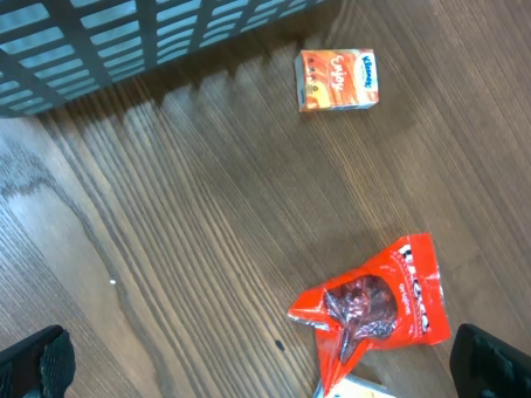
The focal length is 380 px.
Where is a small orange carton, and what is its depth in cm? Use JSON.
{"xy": [336, 71], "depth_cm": 35.0}
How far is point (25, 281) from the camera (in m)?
0.321
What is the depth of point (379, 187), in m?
0.391
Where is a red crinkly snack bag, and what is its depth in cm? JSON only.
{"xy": [374, 309], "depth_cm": 34.3}
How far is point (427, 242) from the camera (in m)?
0.378
